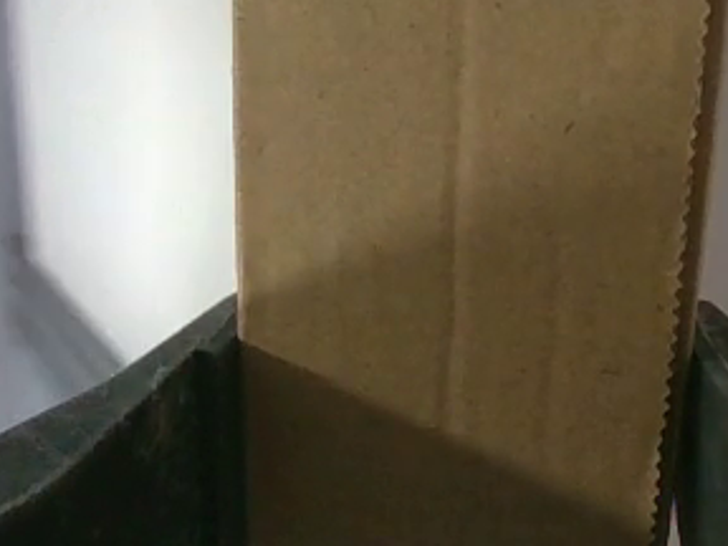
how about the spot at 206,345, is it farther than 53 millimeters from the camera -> Yes
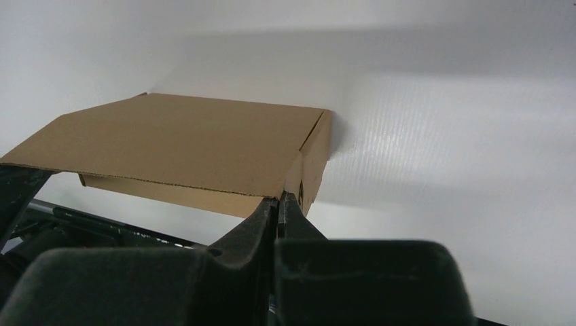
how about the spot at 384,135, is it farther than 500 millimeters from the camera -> No
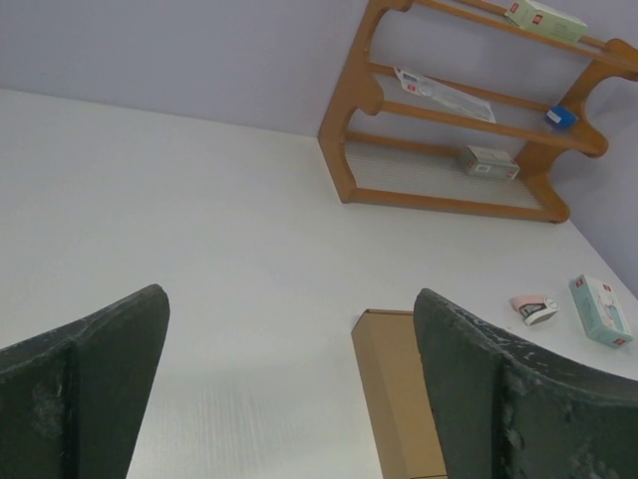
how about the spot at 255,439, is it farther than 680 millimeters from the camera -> No
